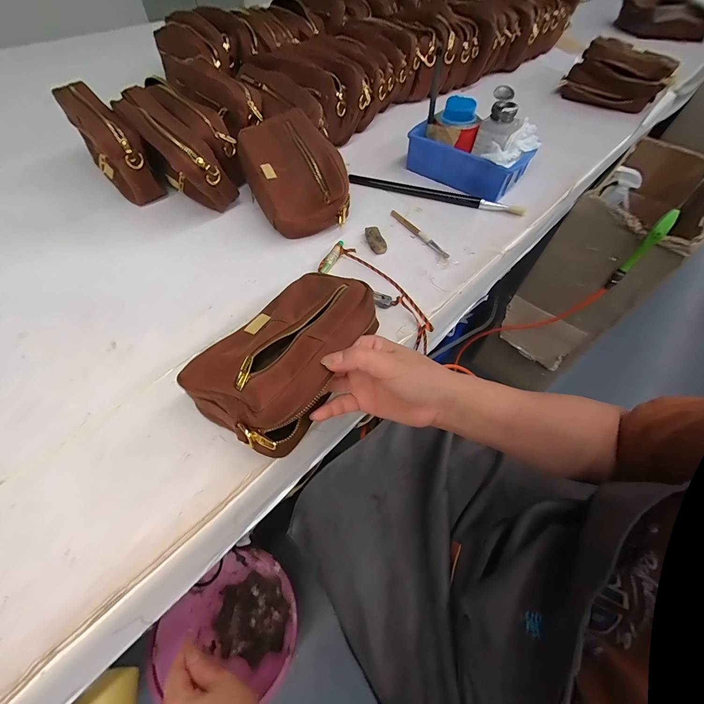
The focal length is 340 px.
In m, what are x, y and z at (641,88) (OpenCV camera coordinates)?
(0.733, -0.665, 0.871)

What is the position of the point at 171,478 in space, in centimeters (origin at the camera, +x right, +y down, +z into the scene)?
(-16.4, 11.5, 31.2)

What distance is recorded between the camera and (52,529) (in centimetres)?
28.1

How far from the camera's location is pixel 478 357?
118.1 cm

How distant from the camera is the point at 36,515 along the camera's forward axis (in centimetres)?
28.8

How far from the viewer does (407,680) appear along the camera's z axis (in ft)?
1.147

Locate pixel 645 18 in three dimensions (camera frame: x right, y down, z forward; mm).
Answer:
(1326, -1505, 1555)

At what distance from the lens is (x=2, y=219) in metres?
0.531

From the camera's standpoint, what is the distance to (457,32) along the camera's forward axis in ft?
2.762

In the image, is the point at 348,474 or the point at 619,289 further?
the point at 619,289

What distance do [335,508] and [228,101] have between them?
2.121 ft

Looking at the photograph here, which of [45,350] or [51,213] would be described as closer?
[45,350]

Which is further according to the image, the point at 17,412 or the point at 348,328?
the point at 17,412

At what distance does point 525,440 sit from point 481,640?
0.163 m

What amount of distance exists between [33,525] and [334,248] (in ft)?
1.410

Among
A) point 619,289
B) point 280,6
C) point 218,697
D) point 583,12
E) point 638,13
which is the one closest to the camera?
point 218,697

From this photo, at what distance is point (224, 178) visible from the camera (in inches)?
20.01

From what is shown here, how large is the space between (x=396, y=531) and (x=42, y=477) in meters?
0.377

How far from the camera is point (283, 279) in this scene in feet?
1.537

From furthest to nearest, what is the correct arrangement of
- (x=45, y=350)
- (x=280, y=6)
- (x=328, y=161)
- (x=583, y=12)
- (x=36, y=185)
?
(x=583, y=12) → (x=280, y=6) → (x=36, y=185) → (x=328, y=161) → (x=45, y=350)

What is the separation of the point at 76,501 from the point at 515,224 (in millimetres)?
664

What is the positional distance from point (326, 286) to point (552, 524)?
12.51 inches

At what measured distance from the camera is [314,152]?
522 millimetres
